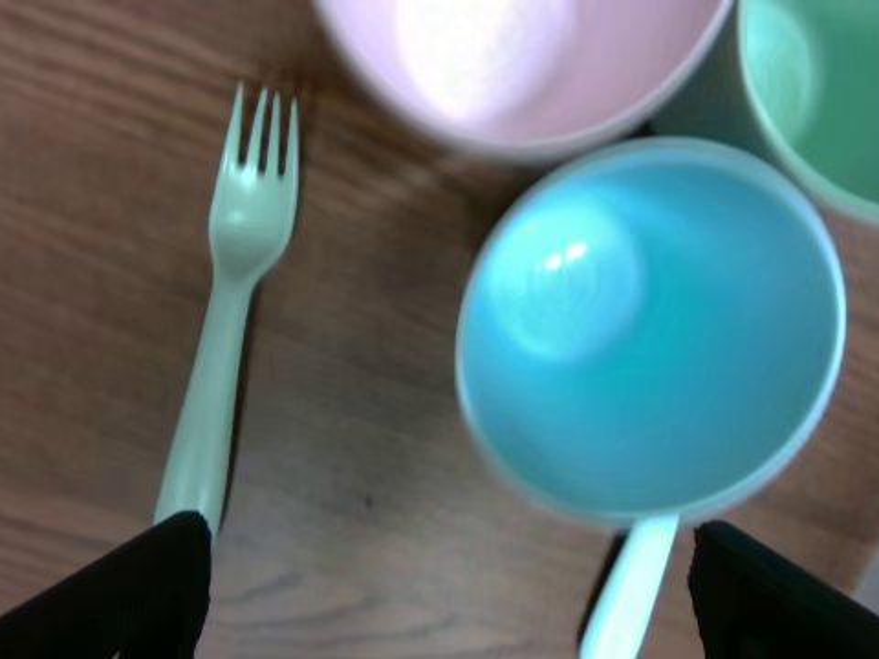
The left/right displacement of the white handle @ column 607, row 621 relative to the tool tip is 0.057 meters to the right.
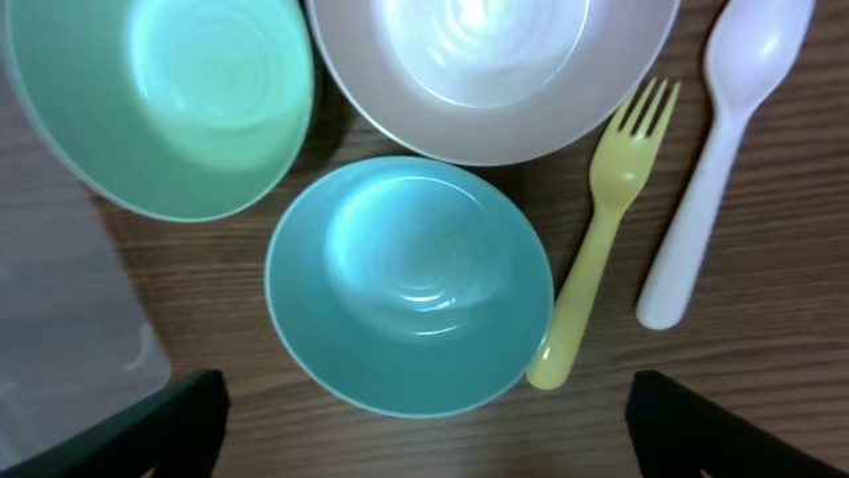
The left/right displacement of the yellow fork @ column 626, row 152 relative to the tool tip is 0.089 meters to the right.
